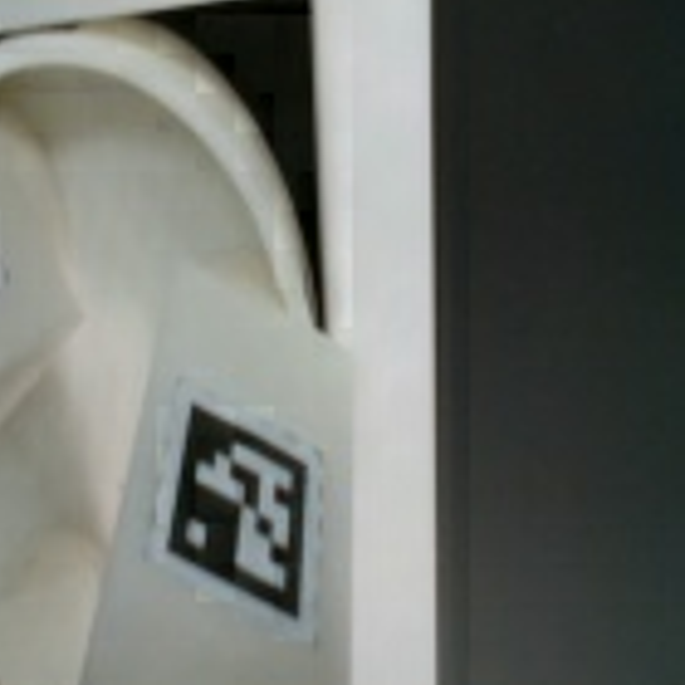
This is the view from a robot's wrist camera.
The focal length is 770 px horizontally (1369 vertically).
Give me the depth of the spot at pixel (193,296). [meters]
0.137 m
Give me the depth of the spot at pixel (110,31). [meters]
0.136 m
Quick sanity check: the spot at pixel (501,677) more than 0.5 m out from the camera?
nope
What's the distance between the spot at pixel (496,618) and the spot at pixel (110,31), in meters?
0.122 m
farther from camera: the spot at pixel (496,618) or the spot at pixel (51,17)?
the spot at pixel (496,618)
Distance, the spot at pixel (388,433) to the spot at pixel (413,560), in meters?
0.017 m
